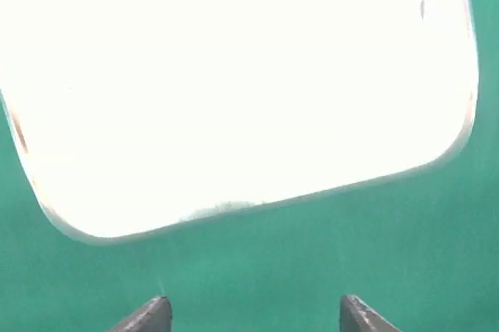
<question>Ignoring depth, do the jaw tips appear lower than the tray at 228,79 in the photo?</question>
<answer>Yep</answer>
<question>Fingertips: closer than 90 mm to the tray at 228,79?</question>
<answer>Nope</answer>
